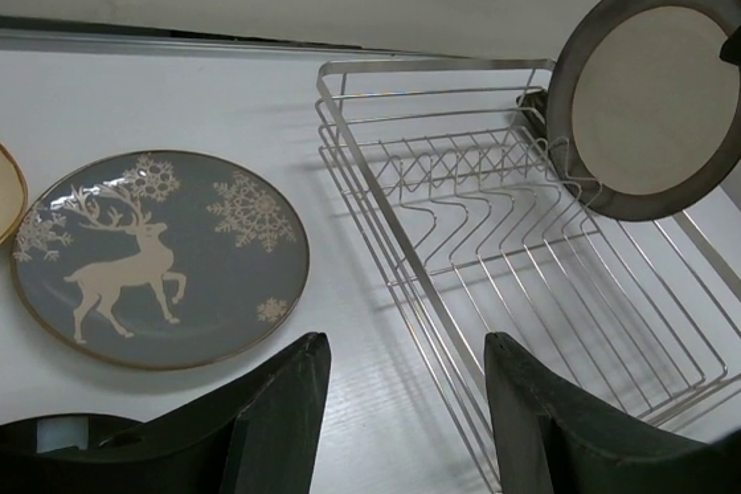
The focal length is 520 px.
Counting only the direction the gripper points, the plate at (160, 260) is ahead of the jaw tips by 7.7 inches.
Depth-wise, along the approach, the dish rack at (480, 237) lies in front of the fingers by 12.1 inches.
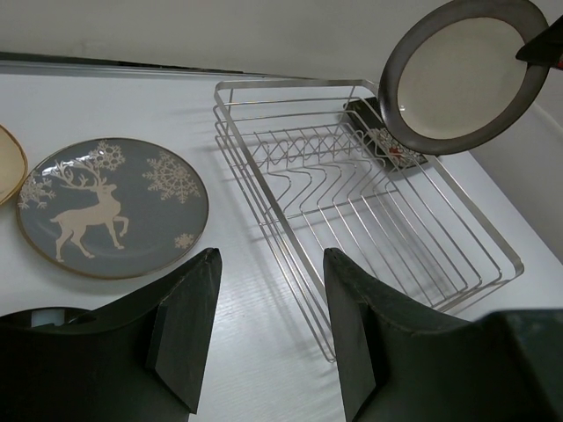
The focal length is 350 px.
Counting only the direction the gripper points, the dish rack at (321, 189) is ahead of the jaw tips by 12.3 inches.
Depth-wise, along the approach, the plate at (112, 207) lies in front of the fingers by 7.7 inches.
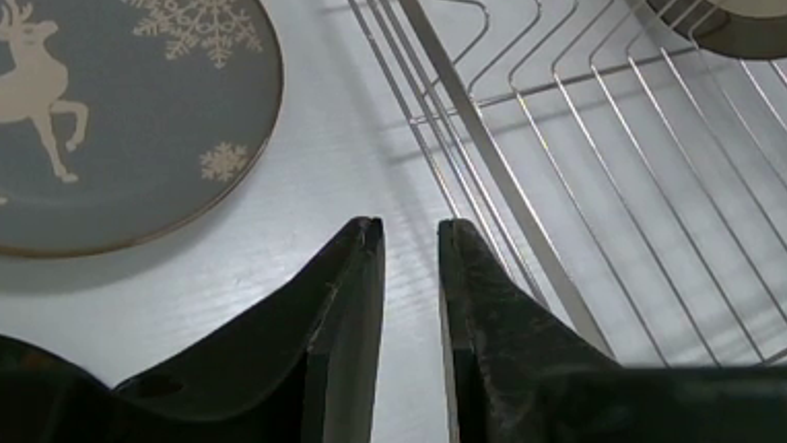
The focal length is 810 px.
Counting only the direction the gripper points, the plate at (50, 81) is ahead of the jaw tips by 7.8 inches.
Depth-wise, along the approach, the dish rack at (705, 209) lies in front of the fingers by 7.9 inches.
